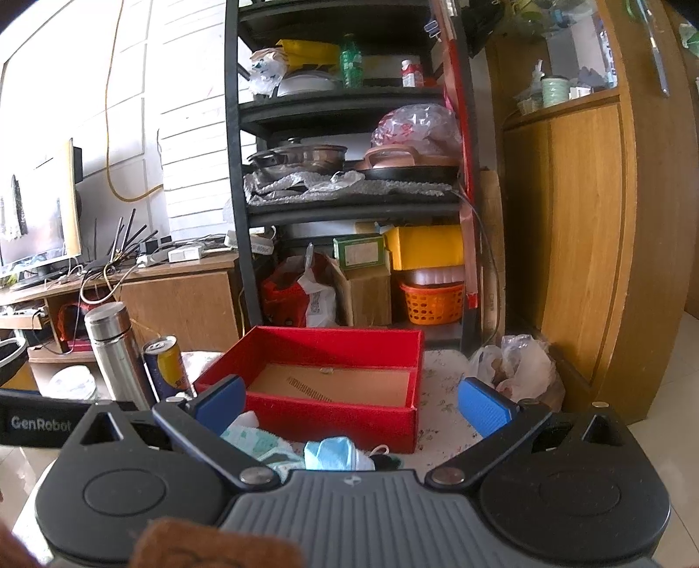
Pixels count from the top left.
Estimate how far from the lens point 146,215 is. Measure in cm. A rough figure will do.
109 cm
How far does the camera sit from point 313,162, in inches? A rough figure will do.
29 in
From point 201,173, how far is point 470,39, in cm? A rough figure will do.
95 cm
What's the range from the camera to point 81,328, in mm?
869 mm
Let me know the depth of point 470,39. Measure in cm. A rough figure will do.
60 cm
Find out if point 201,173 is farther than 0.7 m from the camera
yes
